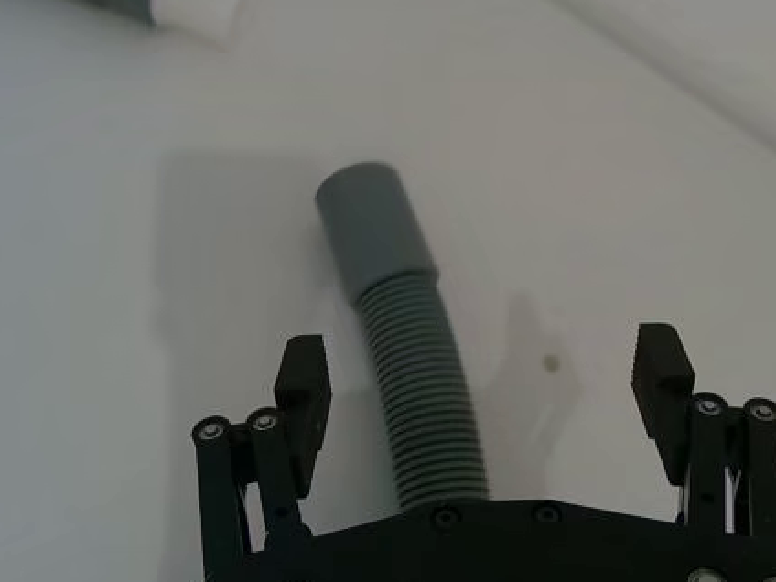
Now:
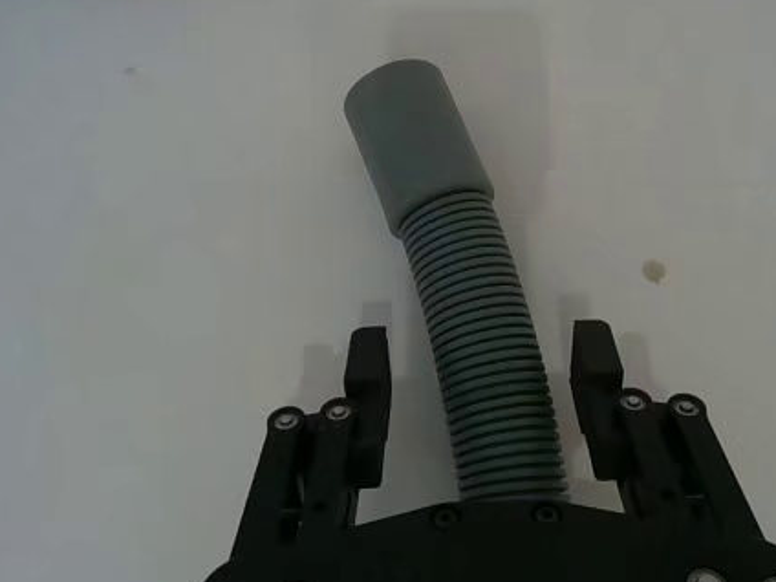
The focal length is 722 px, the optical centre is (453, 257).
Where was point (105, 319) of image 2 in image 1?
[58, 349]
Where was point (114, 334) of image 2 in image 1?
[66, 364]
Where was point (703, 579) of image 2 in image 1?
on the gripper
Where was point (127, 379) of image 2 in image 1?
[74, 409]
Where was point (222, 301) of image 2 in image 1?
[180, 345]
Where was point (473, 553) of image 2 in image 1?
on the gripper
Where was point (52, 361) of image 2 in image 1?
out of view
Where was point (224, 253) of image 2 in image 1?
[186, 302]
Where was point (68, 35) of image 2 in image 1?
[48, 85]
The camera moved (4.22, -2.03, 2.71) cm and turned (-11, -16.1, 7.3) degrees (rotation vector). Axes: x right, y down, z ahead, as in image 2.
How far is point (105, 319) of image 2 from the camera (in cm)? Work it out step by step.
Match in image 1: (58, 349)
Lens distortion: small
Corrected for the turn = (58, 349) rotated by (11, 16.1, -7.3) degrees = (299, 239)
Parallax in x = 299 - 105 = 194 px
Pixels from centre = 299 - 453 = -154 px
Depth = (focal length * move right - pixels from centre * move ahead) / parallax = (722 * 4.22 - (-154) * 2.71) / 194 = (3046.84 - (-417.34)) / 194 = 3464.18 / 194 = 17.9 cm
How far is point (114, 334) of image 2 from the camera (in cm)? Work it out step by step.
Match in image 1: (66, 364)
Lens distortion: small
Corrected for the turn = (66, 364) rotated by (11, 16.1, -7.3) degrees = (308, 251)
Parallax in x = 308 - 114 = 194 px
Pixels from centre = 308 - 453 = -145 px
Depth = (focal length * move right - pixels from centre * move ahead) / parallax = (722 * 4.22 - (-145) * 2.71) / 194 = (3046.84 - (-392.95)) / 194 = 3439.79 / 194 = 17.7 cm
